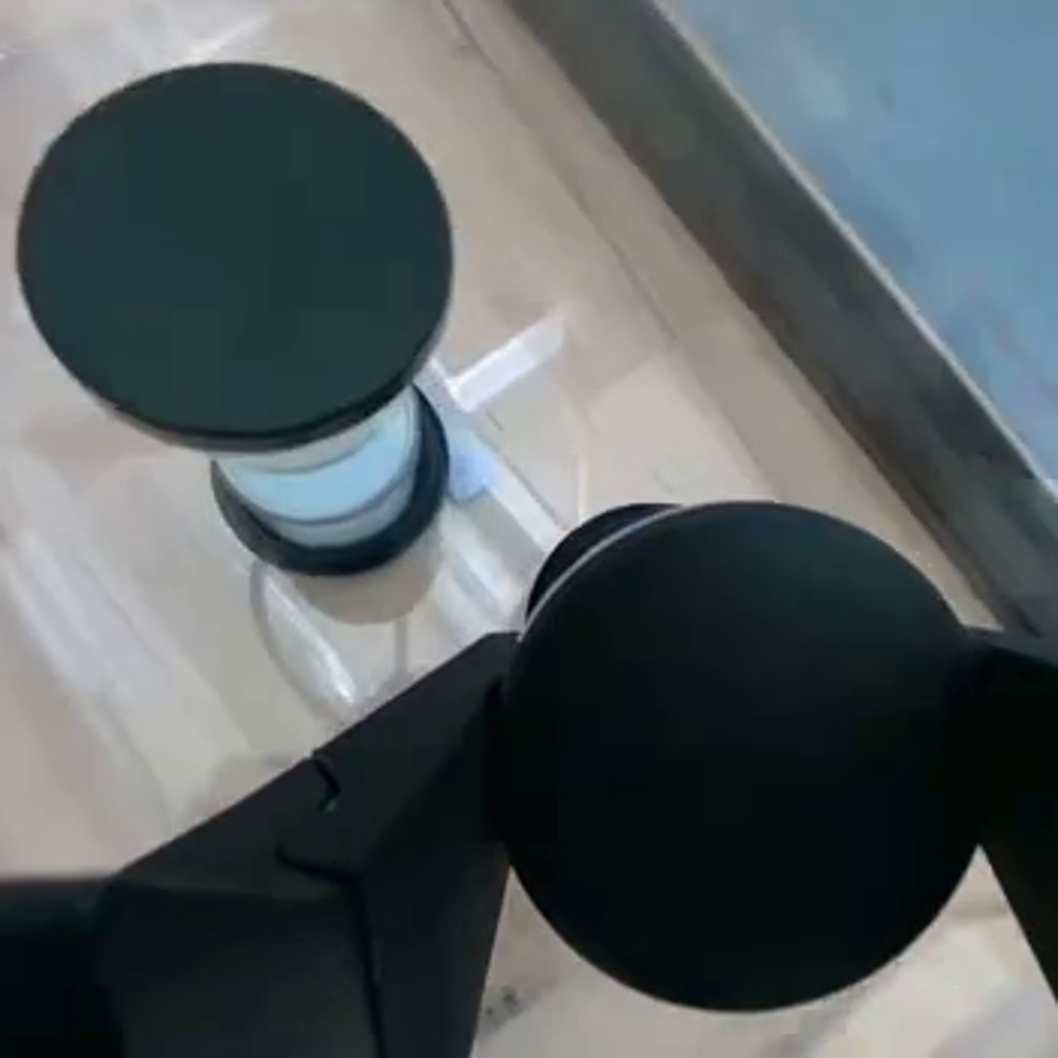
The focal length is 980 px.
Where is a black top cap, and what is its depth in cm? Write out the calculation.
Position in the image: (236, 239)
Edge pixels: (19, 257), (450, 257)
Apparent size = 450 − 19 = 431 px
True size ≈ 4.5 cm
Distance from the camera = focal length × true size / apparent size = 980 × 4.5 / 431 = 10.2 cm
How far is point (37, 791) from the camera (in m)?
0.183
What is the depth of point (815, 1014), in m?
0.204
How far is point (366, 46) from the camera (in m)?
0.230
